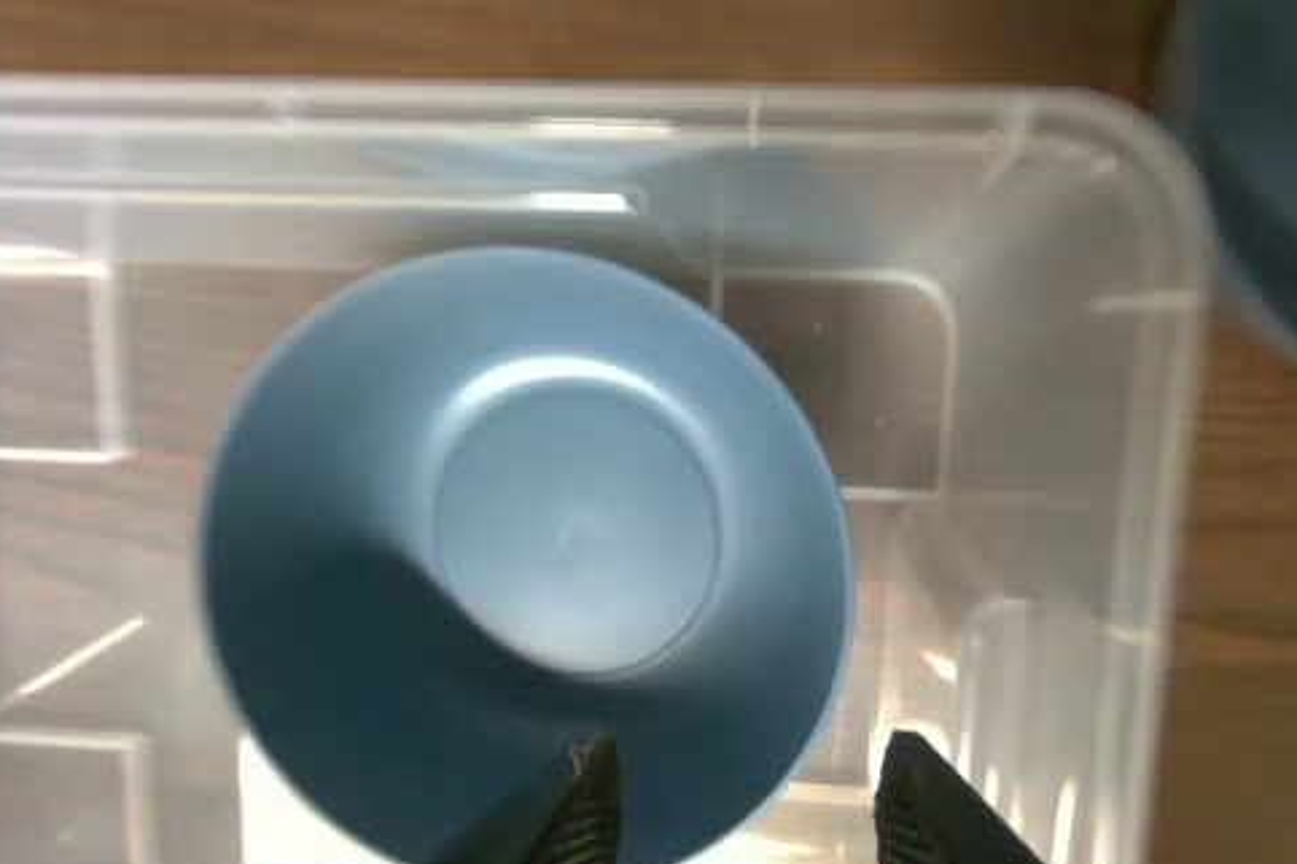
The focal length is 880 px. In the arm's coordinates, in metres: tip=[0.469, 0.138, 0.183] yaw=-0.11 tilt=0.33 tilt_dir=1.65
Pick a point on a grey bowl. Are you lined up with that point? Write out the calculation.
Grey bowl: at (526, 550)
Going straight down, the gripper lands at: (775, 546)
Offset right in the picture: about -0.082 m
Offset up in the picture: about -0.009 m
Picture right, in the arm's axes = (cos(yaw), sin(yaw)) = (cos(-0.11), sin(-0.11)) = (0.994, -0.110)
Picture up, in the arm's axes = (-sin(yaw), cos(yaw)) = (0.110, 0.994)
Move = offset right * picture right + offset up * picture up = -0.082 * (0.994, -0.110) + (-0.009) * (0.110, 0.994) = (-0.082, 0.000) m
New position = tip + move = (0.469, 0.138) + (-0.082, 0.000) = (0.387, 0.138) m
Distance to move = sqrt((-0.082)^2 + 0.000^2) = 0.082 m
Lined up (within 0.02 m)? 0.082 >= 0.02, so no
